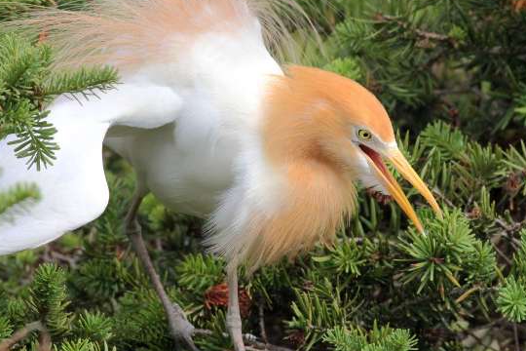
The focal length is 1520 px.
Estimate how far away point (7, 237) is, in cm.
86.7
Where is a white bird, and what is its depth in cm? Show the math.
Position in the image: (197, 114)
Edge pixels: (10, 24), (438, 212)
Span in the image = sqrt((438 - 10)^2 + (212 - 24)^2) = 467 px
True span ≈ 30.0 cm
Depth = focal length * true span / span in the image = 1520 * 30.0 / 467 = 97.6 cm
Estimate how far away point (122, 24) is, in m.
0.993
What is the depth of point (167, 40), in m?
0.981
